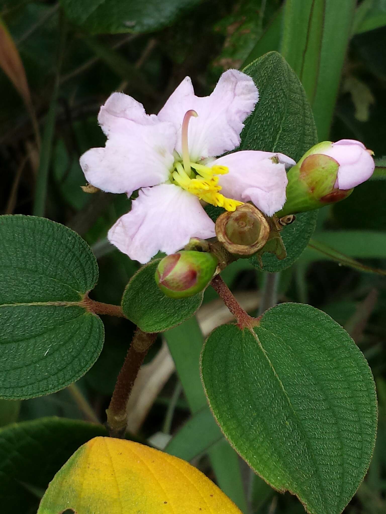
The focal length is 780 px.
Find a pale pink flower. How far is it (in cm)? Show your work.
Pixel: (182, 164)
Edge pixels: (103, 190), (282, 154)
Apparent size = √((282 - 103)² + (190 - 154)²) = 183 px
Physical size ≈ 2.8 cm
Distance from the camera = focal length × physical size / apparent size = 780 × 2.8 / 183 = 11.9 cm
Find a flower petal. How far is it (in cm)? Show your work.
Pixel: (160, 223)
Edge pixels: (109, 240), (202, 208)
Apparent size = √((202 - 109)² + (240 - 208)²) = 98 px
Physical size ≈ 1.4 cm
Distance from the camera = focal length × physical size / apparent size = 780 × 1.4 / 98 = 11.1 cm
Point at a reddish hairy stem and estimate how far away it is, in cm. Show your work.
Pixel: (127, 382)
Edge pixels: (110, 435), (143, 332)
Apparent size = √((143 - 110)² + (435 - 332)²) = 108 px
Physical size ≈ 1.8 cm
Distance from the camera = focal length × physical size / apparent size = 780 × 1.8 / 108 = 13.0 cm
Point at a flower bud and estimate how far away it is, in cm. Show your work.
Pixel: (327, 175)
Edge pixels: (276, 213), (367, 149)
Apparent size = √((367 - 276)² + (213 - 149)²) = 111 px
Physical size ≈ 1.6 cm
Distance from the camera = focal length × physical size / apparent size = 780 × 1.6 / 111 = 11.2 cm
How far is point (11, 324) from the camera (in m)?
0.119
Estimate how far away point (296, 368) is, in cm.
11.9
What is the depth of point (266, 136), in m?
0.134
